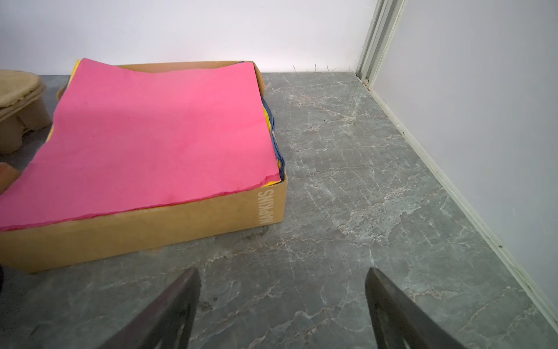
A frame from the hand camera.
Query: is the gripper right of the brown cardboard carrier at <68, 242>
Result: Yes
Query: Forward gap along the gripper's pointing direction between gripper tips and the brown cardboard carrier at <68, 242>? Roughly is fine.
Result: 0.04 m
